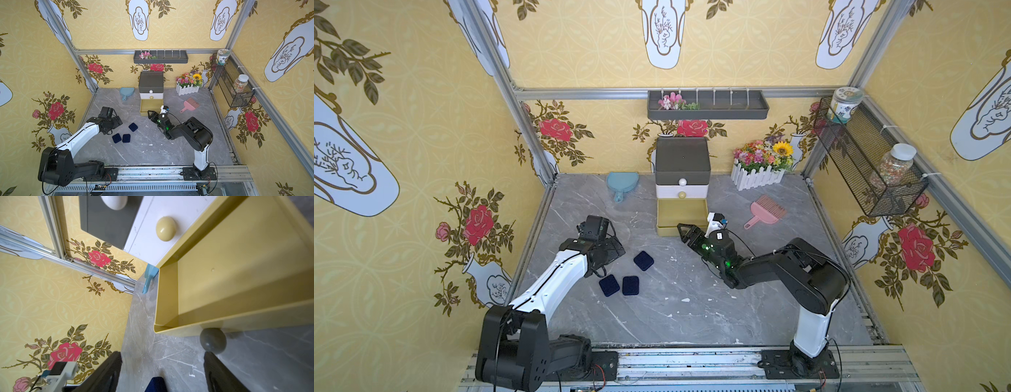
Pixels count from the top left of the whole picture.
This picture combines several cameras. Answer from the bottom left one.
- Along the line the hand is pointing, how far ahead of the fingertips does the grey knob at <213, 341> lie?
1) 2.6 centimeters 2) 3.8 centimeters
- 1
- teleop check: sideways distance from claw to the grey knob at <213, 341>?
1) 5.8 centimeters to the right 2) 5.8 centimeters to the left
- 1
